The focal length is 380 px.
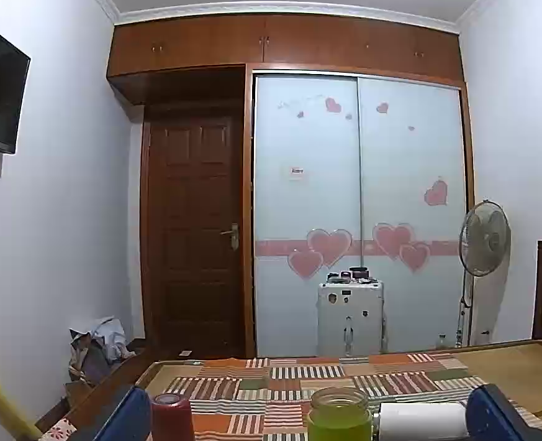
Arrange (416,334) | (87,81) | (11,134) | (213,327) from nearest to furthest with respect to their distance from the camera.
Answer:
1. (11,134)
2. (87,81)
3. (416,334)
4. (213,327)

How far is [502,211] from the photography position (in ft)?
6.653

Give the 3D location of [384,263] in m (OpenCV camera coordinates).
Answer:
(0.734, 0.269, 2.386)

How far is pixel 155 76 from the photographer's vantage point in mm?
2522

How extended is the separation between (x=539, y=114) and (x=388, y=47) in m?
1.205

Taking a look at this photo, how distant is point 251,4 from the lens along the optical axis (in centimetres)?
241.9

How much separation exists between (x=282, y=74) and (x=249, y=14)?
535mm

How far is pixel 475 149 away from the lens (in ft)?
7.743

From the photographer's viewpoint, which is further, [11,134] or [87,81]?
[87,81]

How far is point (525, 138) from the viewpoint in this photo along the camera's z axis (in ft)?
5.778

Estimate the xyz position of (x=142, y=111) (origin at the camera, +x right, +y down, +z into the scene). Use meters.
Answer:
(-1.108, -0.954, 3.074)

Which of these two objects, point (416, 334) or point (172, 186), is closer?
point (416, 334)

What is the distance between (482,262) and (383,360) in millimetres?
877

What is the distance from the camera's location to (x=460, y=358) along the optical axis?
1.419m

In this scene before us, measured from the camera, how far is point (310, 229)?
7.930 feet

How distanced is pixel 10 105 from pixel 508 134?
255.3 cm

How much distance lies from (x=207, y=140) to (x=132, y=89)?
756 millimetres

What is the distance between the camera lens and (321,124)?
2453 mm

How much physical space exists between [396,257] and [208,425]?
1781mm

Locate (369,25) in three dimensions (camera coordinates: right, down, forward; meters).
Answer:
(0.661, -1.440, 2.451)

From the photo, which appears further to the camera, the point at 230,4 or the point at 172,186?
the point at 172,186

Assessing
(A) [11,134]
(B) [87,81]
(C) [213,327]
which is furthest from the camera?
(C) [213,327]

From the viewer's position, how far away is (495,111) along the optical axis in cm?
207.2
